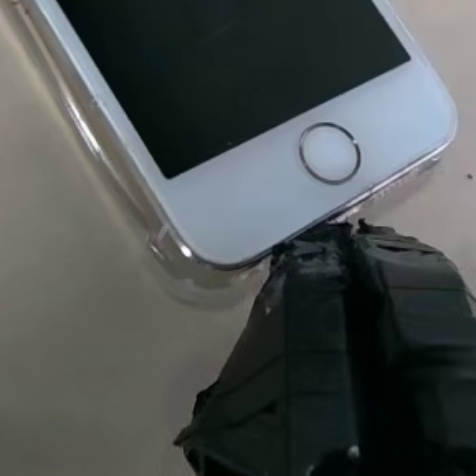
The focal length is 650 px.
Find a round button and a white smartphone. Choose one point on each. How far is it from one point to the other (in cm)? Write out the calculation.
Round button: pixel (331, 157), depth ≈ 10.3 cm
White smartphone: pixel (261, 85), depth ≈ 10.2 cm
Offset in the image plane ≈ 1.6 cm
Depth offset = 10.3 - 10.2 = 0.1 cm
Straight-line distance = sqrt(offset in the image plane^2 + depth offset^2) = sqrt(1.6^2 + 0.1^2) = 1.6 cm
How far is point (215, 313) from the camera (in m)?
0.101
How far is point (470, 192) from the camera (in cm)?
12.6
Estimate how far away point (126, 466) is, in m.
0.091
